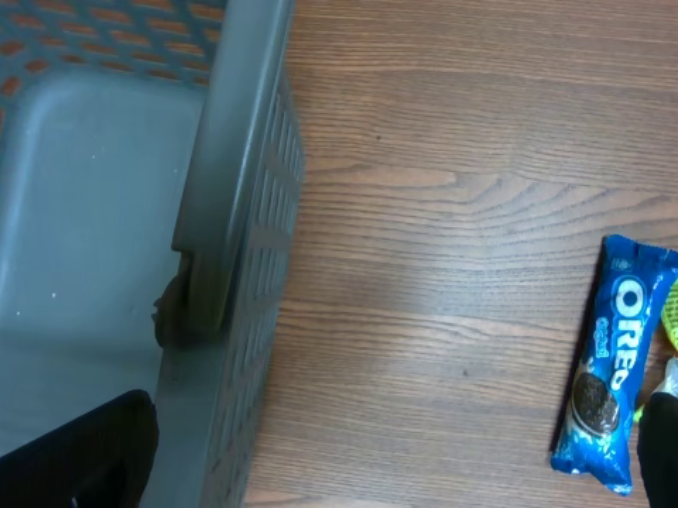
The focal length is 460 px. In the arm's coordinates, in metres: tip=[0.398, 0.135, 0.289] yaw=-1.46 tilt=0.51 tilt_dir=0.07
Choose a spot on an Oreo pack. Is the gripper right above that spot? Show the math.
Oreo pack: pixel (641, 267)
Going straight down, the gripper lands at: (383, 313)
Gap right in the picture ≈ 0.207 m
Gap up in the picture ≈ 0.039 m
Picture right, in the arm's axes = (cos(yaw), sin(yaw)) = (cos(-1.46), sin(-1.46)) = (0.111, -0.994)
Picture up, in the arm's axes = (-sin(yaw), cos(yaw)) = (0.994, 0.111)
Move = gap right × picture right + gap up × picture up = 0.207 × (0.111, -0.994) + 0.039 × (0.994, 0.111) = (0.062, -0.201) m
Target = tip + move = (0.398, 0.135) + (0.062, -0.201) = (0.460, -0.066) m
Length of the move = √(0.062² + (-0.201)²) = 0.210 m
Lined up (within 0.02 m)? 0.210 ≥ 0.02, so no
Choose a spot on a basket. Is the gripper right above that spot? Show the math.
Basket: pixel (122, 148)
Going straight down, the gripper lands at: (383, 313)
Gap right in the picture ≈ -0.220 m
Gap up in the picture ≈ 0.136 m
Picture right, in the arm's axes = (cos(yaw), sin(yaw)) = (cos(-1.46), sin(-1.46)) = (0.111, -0.994)
Picture up, in the arm's axes = (-sin(yaw), cos(yaw)) = (0.994, 0.111)
Move = gap right × picture right + gap up × picture up = -0.220 × (0.111, -0.994) + 0.136 × (0.994, 0.111) = (0.111, 0.234) m
Target = tip + move = (0.398, 0.135) + (0.111, 0.234) = (0.509, 0.369) m
Length of the move = √(0.111² + 0.234²) = 0.259 m
Lined up (within 0.02 m)? 0.259 ≥ 0.02, so no
